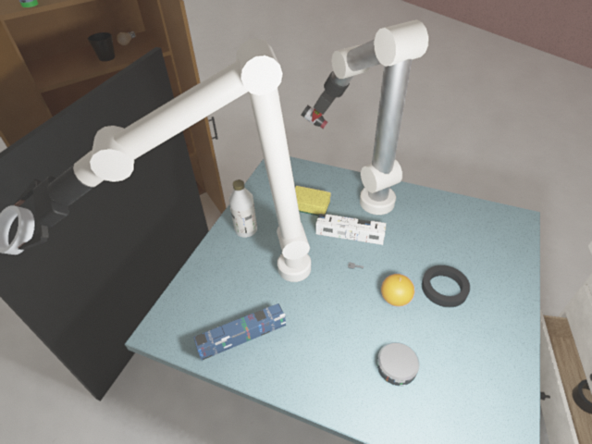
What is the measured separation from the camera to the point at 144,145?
694 mm

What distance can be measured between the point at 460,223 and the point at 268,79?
0.763 meters

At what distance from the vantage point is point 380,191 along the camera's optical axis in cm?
117.9

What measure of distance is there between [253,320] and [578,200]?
6.635 feet

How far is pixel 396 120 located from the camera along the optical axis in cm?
101.9

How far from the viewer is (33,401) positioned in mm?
1519

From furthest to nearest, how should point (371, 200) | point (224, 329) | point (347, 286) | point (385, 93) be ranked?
point (371, 200)
point (347, 286)
point (385, 93)
point (224, 329)

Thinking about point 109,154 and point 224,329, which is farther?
point 224,329

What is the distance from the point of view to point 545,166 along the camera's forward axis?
2.374m

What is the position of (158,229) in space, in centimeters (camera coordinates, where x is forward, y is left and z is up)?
(158.1, 52.0, -3.0)

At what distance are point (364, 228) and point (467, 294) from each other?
0.995 feet

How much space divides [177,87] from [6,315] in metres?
1.229

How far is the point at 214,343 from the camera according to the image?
896 millimetres

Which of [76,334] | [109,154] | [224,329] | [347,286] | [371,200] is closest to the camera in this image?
[109,154]

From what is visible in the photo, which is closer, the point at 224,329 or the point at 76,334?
the point at 224,329

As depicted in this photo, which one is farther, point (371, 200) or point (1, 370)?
point (1, 370)

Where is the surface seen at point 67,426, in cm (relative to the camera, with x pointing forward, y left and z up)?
(145.4, 79.8, -71.4)

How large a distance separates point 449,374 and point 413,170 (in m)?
1.656

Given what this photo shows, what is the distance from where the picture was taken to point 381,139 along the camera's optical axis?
1.062 metres

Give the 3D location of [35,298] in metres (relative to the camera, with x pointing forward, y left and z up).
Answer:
(1.131, 0.706, -0.207)

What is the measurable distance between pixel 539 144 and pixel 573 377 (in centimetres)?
151.7

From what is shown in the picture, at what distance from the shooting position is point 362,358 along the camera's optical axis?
91.1 cm

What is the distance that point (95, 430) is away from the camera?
1.443 m
